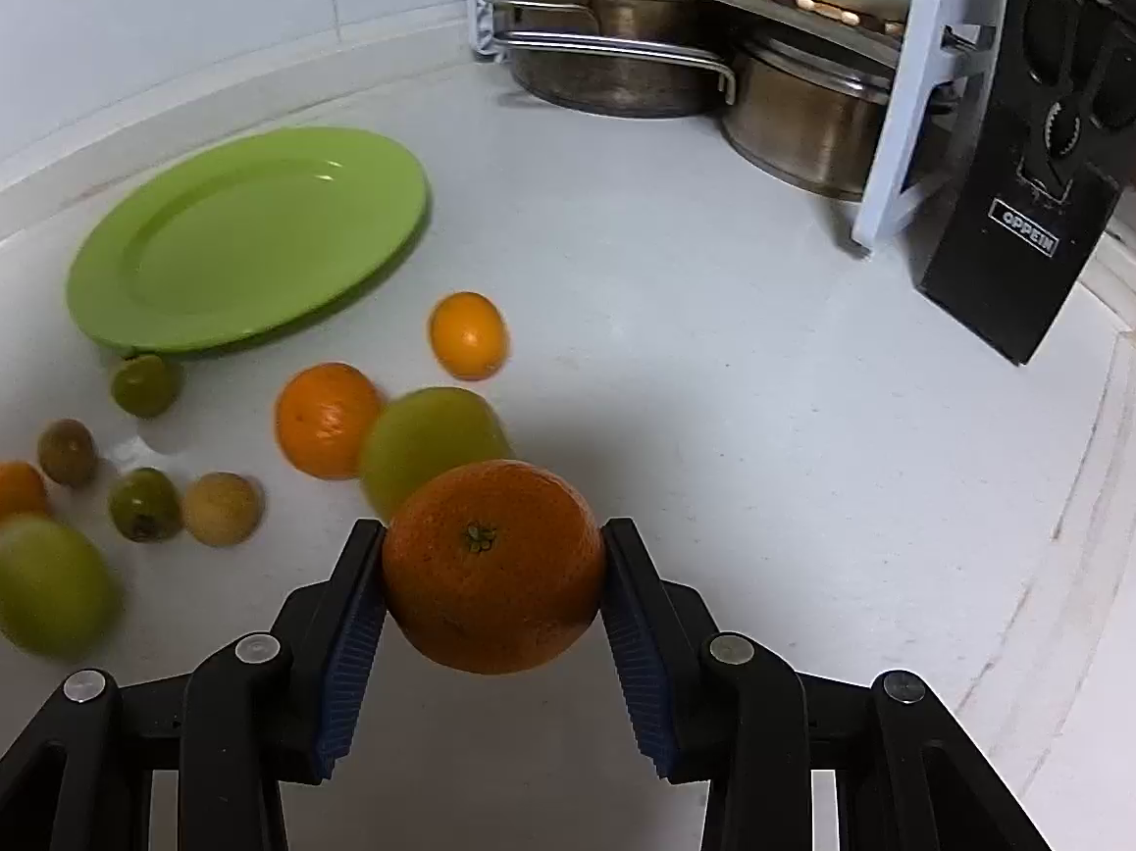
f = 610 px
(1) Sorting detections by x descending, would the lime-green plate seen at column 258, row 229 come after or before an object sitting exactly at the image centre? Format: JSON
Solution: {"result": "after"}
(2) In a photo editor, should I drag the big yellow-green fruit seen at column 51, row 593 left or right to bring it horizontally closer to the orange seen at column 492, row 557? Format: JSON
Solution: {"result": "right"}
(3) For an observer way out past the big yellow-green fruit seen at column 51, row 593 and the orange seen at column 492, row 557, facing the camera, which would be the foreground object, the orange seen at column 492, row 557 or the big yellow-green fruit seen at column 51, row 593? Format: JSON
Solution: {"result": "the big yellow-green fruit"}
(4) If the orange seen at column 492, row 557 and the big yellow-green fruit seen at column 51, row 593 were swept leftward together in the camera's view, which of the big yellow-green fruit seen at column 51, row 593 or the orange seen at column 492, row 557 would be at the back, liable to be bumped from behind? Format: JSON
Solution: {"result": "the orange"}
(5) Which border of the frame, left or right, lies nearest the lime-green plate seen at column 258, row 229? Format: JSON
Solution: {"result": "left"}
